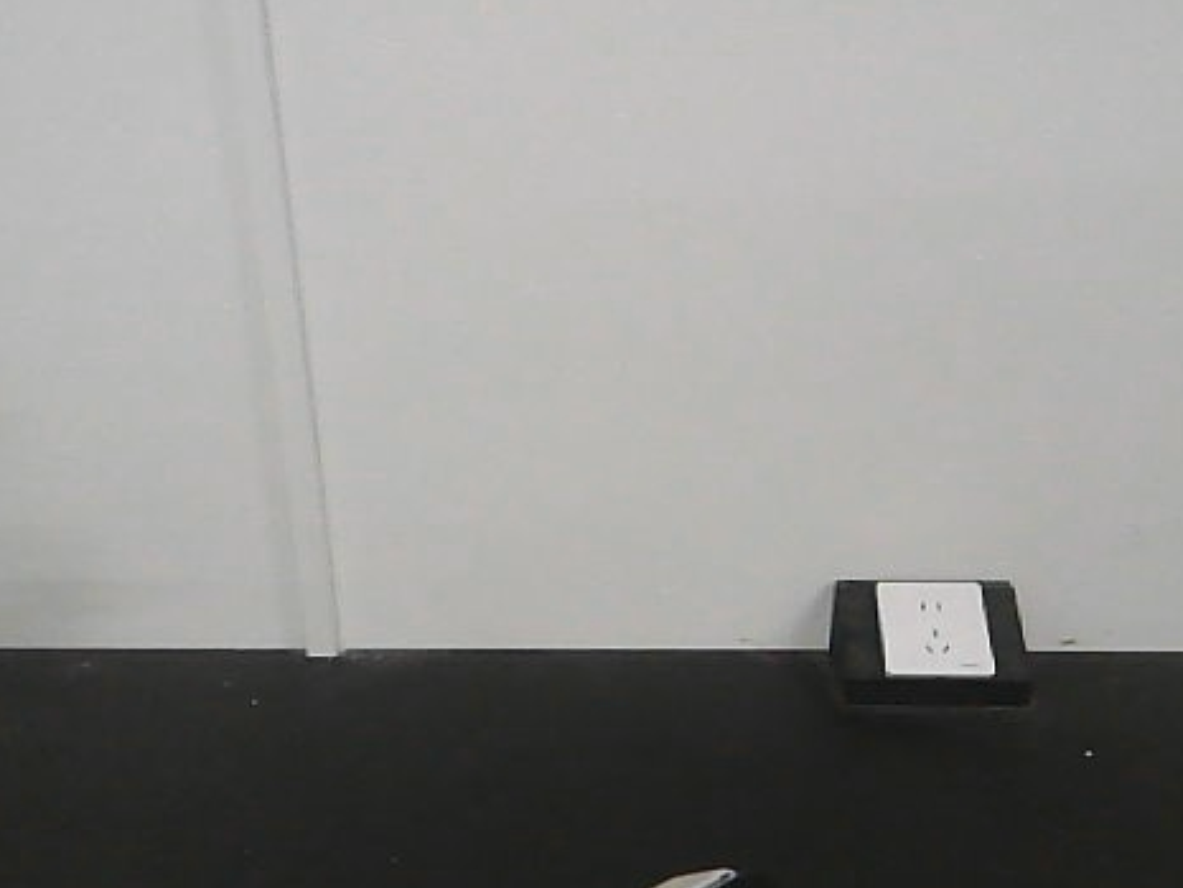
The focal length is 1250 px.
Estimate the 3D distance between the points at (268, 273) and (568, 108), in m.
0.26
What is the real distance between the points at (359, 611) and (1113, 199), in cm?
67.9
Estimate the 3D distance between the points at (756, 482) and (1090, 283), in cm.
29.3
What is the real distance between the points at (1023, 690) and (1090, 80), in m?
0.46
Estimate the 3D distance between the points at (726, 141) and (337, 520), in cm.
42.8
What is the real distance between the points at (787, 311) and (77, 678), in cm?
65.6
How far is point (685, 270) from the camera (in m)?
0.94
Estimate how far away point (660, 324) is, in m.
0.96
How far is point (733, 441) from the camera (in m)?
1.00
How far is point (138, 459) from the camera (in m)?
1.02
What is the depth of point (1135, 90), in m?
0.89
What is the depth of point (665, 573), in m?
1.05
